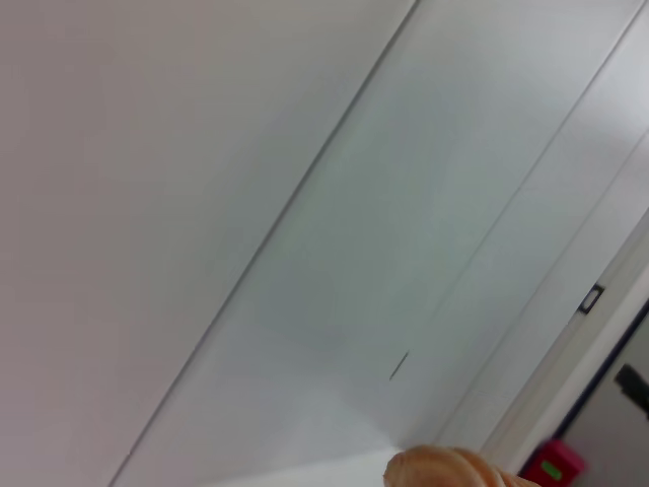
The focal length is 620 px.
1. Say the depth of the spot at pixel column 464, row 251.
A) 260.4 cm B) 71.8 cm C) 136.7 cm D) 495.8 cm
B
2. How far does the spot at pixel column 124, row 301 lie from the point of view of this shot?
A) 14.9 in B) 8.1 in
A
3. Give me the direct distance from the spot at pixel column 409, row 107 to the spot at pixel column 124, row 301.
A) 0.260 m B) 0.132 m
A
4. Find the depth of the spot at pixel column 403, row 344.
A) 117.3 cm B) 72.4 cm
B
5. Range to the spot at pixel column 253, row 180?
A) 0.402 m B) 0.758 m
A
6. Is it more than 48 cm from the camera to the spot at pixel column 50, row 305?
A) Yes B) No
B
